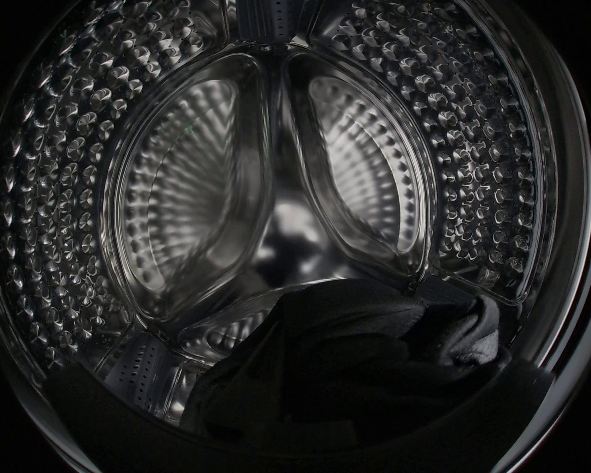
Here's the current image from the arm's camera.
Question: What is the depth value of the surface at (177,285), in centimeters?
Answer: 17.6 cm

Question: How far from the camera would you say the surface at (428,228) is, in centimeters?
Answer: 23.0 cm

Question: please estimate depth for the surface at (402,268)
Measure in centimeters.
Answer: 22.9 cm

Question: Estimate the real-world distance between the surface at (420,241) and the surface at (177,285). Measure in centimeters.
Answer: 38.1 cm

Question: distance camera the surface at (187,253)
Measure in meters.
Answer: 0.148 m

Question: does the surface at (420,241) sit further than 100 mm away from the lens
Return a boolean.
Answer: true

